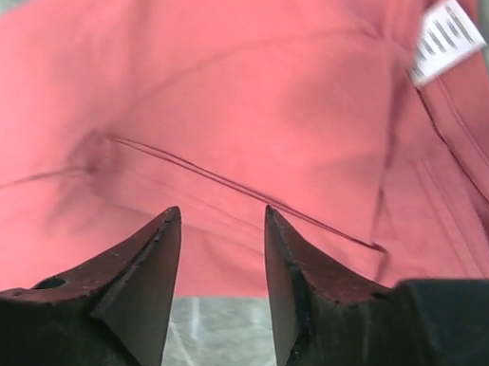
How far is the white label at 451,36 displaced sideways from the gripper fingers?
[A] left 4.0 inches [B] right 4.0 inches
B
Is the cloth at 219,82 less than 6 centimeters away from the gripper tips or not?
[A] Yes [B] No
B
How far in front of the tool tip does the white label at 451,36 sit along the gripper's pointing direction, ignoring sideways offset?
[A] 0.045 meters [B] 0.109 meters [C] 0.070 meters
C
